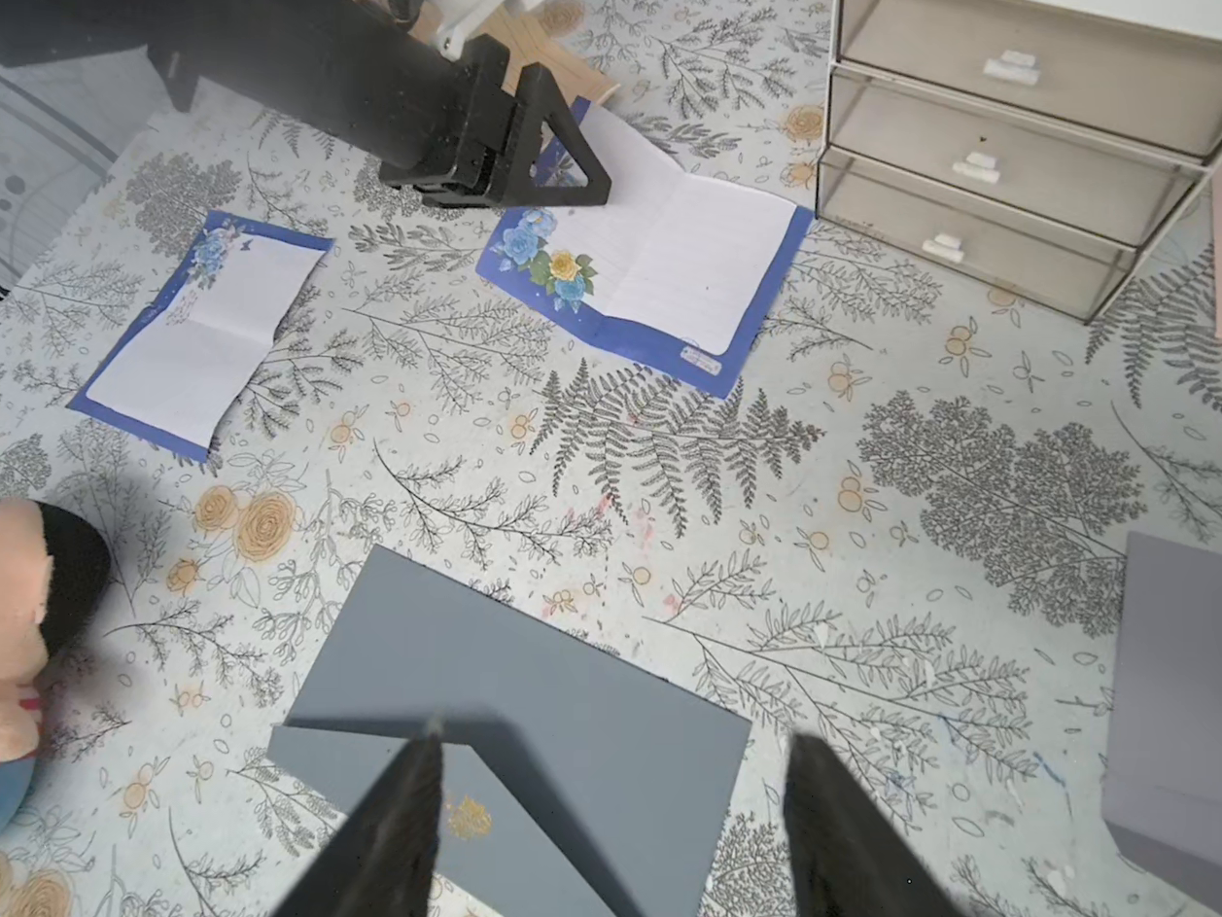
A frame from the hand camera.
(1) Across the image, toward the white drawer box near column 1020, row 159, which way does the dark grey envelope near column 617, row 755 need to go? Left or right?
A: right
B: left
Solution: A
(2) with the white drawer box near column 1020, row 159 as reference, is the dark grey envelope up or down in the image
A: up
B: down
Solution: B
